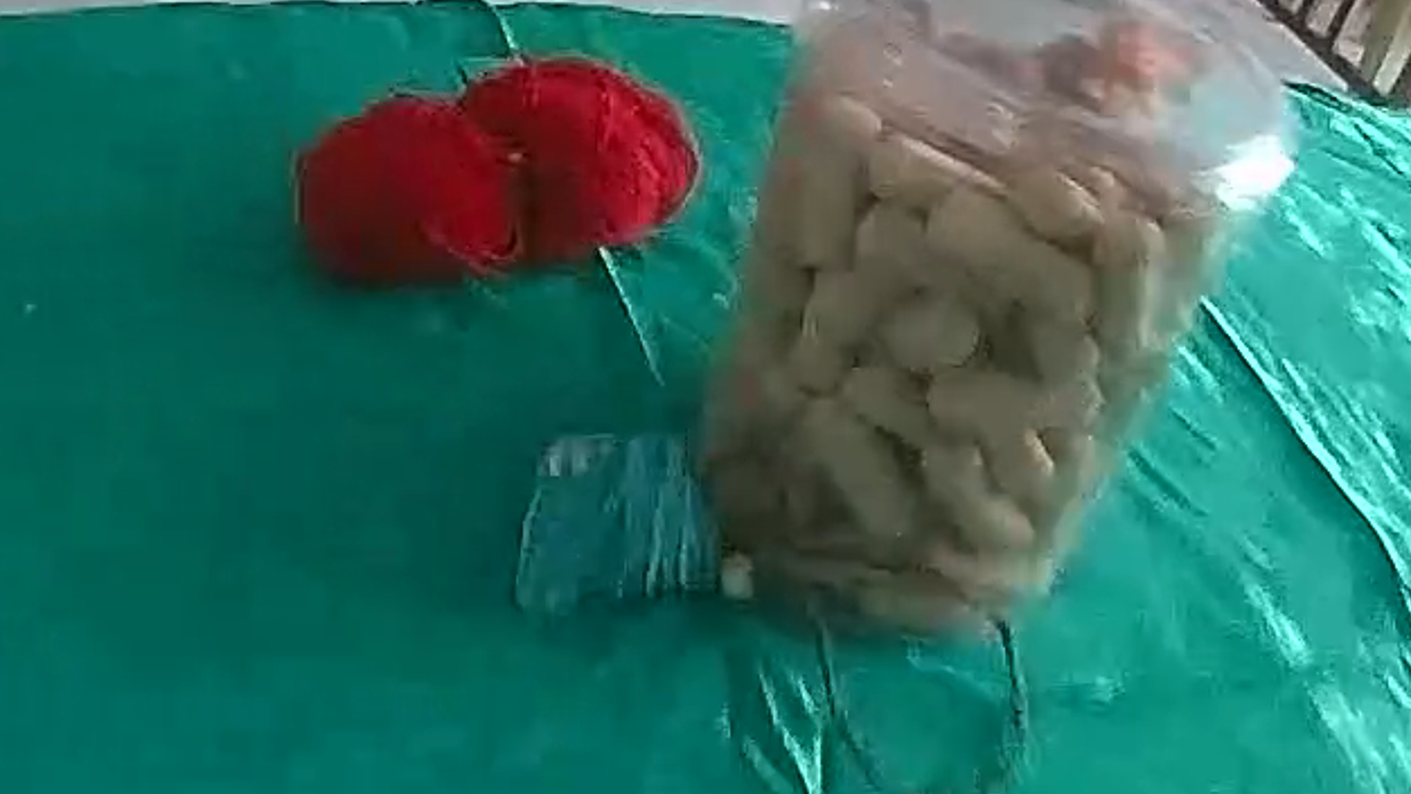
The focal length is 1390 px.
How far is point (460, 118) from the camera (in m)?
0.393
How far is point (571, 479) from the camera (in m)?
0.340
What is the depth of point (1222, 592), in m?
0.391
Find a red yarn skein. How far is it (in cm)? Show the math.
Pixel: (609, 156)
Edge pixels: (548, 57), (629, 243)
Size in the image = √((629 − 548)² + (243 − 57)²) = 203 px
Actual size ≈ 6.3 cm
Depth = focal length × actual size ÷ size in the image = 1390 × 6.3 ÷ 203 = 43.1 cm
